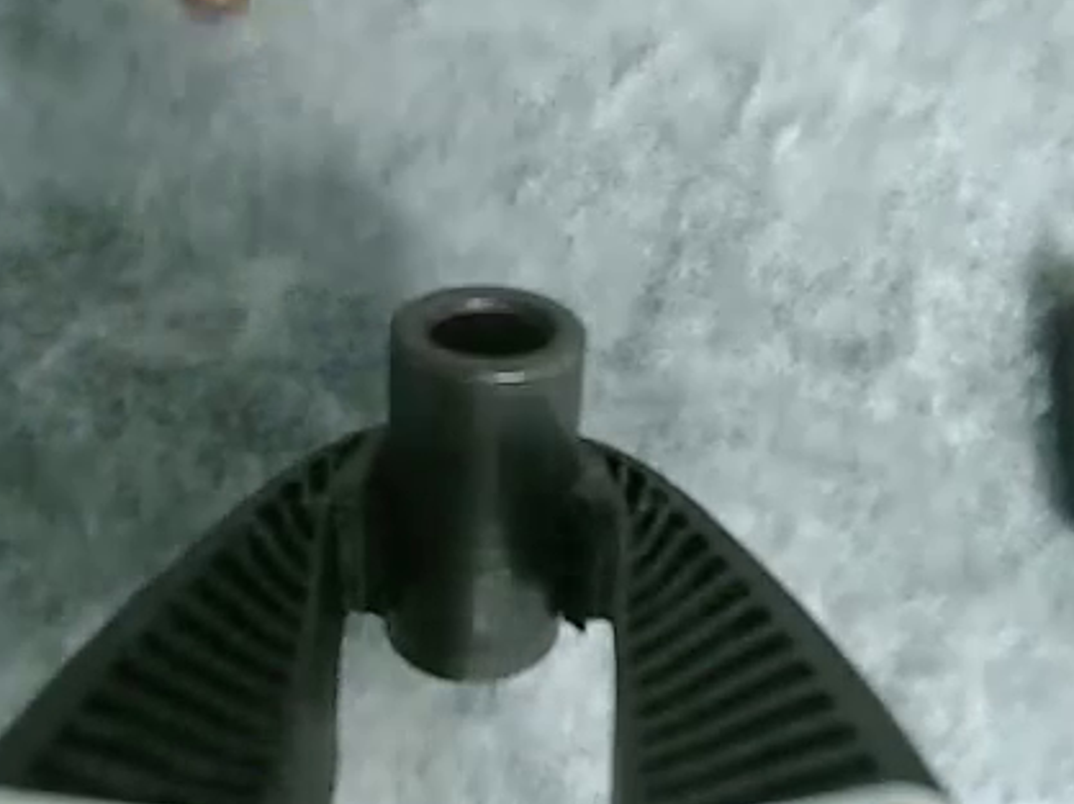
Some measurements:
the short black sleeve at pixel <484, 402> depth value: 10.0 centimeters
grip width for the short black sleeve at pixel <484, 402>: 2.3 centimeters
